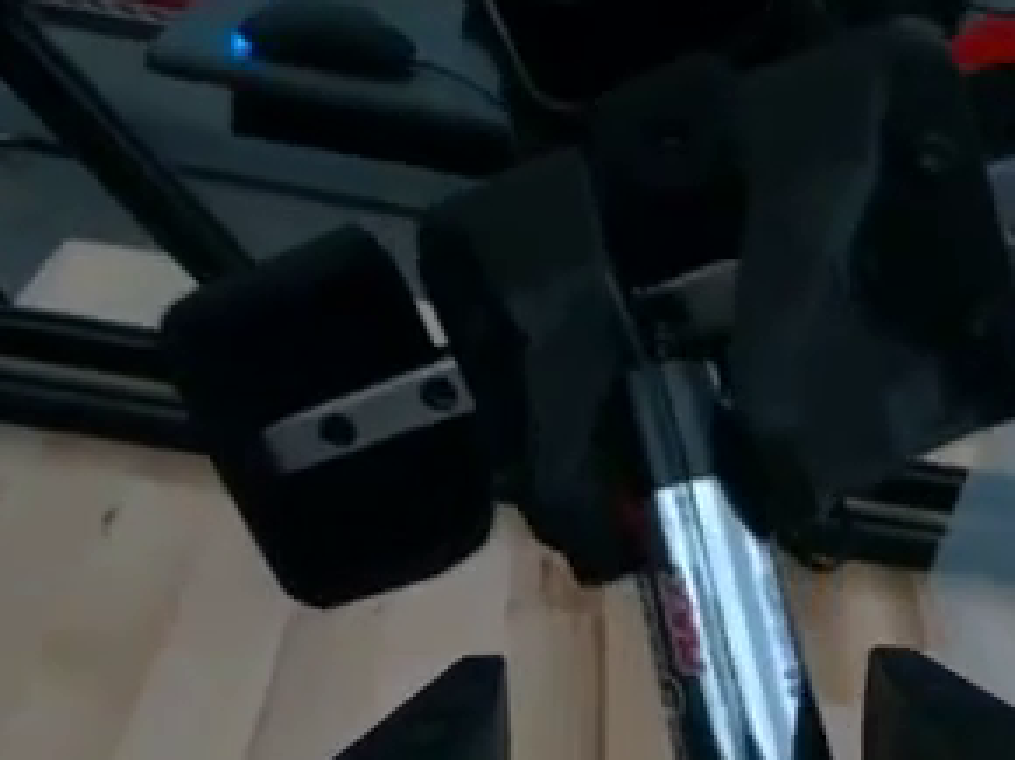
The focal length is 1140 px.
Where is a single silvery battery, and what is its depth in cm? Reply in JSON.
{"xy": [712, 628], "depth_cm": 10.2}
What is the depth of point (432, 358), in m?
0.196
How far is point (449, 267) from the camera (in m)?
0.168
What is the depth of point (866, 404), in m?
0.136
